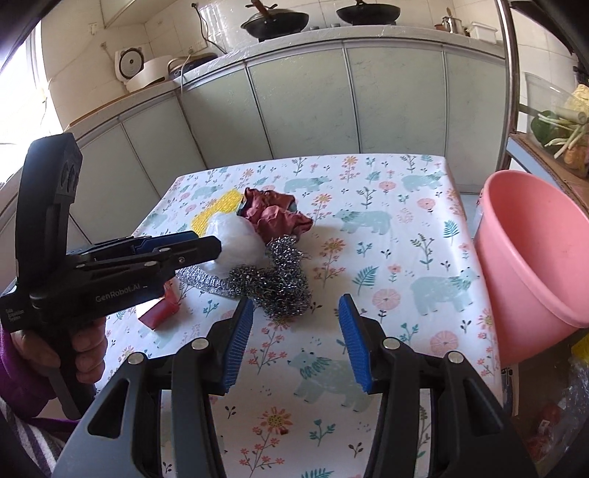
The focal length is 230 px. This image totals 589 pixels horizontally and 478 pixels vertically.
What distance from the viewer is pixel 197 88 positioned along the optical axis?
30.74 inches

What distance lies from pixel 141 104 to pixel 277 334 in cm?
98.5

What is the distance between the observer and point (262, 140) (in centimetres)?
94.6

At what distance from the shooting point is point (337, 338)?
6.20 inches

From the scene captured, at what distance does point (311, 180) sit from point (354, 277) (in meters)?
0.178

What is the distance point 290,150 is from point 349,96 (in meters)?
0.361

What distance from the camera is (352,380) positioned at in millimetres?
130

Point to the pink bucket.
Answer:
[534, 257]

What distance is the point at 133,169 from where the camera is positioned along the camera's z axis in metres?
0.661

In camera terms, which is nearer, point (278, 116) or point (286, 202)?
point (286, 202)

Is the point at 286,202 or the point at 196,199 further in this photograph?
the point at 196,199

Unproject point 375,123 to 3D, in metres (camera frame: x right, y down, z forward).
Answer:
(0.326, -0.484, 0.788)

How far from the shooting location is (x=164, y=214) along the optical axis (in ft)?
1.201

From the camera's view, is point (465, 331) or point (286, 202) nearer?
point (465, 331)

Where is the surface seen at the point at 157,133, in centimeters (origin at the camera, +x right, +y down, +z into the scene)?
(-58.1, -46.1, 74.8)

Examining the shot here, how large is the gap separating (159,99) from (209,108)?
24.4 centimetres

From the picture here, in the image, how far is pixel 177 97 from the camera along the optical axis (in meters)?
0.808

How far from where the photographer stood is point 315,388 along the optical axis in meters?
0.132
